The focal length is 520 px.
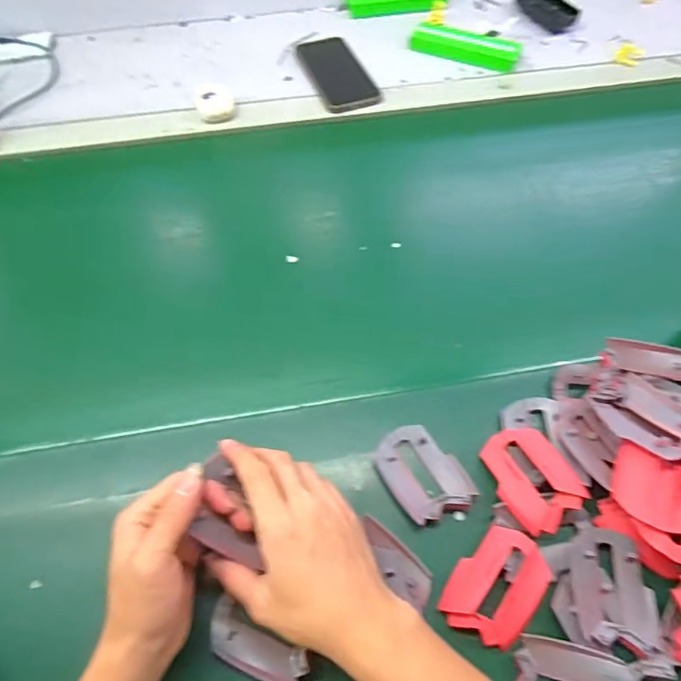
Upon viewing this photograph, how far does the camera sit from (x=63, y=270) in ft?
3.42

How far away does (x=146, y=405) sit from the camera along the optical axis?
124.9cm

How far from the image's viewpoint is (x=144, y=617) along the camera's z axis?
306 millimetres

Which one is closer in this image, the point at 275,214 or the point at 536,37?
the point at 536,37

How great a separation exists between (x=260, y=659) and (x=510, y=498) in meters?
0.21

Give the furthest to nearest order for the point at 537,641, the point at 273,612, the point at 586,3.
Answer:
1. the point at 586,3
2. the point at 537,641
3. the point at 273,612

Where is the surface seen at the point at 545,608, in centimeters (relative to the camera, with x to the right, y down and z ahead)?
(14.8, 19.4, 37.4)

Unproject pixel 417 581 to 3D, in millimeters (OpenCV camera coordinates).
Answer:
(57, 179, 383)

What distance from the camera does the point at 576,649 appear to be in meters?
0.36

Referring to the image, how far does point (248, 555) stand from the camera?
344mm

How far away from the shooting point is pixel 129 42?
2.486 ft

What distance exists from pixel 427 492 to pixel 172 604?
20.7 centimetres

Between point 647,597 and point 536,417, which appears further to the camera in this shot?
point 536,417

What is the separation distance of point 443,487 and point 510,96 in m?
0.53

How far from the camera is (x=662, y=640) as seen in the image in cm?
36.0

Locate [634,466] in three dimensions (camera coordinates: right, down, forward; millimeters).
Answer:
(228, 98, 402)

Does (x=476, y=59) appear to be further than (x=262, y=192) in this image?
No

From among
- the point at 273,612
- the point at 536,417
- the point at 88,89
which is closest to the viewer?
the point at 273,612

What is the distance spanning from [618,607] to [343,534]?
214 mm

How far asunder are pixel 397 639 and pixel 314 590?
0.06 meters

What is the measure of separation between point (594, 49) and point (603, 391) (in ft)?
1.82

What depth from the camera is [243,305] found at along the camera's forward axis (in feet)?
4.15

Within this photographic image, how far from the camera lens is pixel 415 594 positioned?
37.9 cm
